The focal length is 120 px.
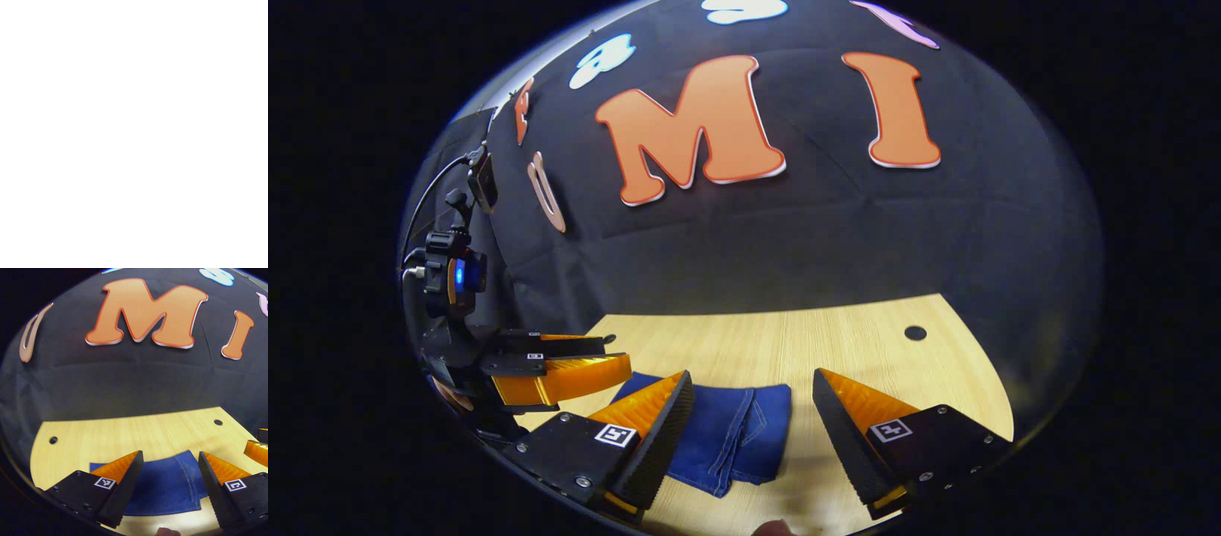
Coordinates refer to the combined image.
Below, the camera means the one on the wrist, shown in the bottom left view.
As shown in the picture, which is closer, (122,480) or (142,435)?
(122,480)

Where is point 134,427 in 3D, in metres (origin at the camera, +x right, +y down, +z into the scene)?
(-0.001, 0.138, 0.568)

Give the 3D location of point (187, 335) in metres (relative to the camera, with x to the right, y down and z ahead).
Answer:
(0.165, -0.272, 0.330)

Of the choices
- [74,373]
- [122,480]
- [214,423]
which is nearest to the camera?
[122,480]

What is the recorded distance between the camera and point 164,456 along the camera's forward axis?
399mm

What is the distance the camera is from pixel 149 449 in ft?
1.44

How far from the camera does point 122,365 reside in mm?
410

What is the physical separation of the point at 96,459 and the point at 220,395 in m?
0.74

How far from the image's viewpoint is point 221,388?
0.53m

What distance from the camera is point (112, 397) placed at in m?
0.51

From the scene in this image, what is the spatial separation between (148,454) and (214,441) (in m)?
0.32

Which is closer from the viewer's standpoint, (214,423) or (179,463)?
(179,463)

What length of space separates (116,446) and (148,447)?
0.441 feet

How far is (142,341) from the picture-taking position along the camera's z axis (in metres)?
0.35

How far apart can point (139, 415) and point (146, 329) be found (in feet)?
1.50

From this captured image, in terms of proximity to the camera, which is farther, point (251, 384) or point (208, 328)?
point (251, 384)

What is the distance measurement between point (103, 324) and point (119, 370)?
0.655 ft

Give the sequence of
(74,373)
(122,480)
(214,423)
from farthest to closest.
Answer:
(214,423), (74,373), (122,480)

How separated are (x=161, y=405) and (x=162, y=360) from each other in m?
0.27

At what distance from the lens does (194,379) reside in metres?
0.48

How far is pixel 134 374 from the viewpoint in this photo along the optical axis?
1.454 ft

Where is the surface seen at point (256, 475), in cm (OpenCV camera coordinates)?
(8.5, 6.7, 3.6)

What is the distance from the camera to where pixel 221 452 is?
0.37m
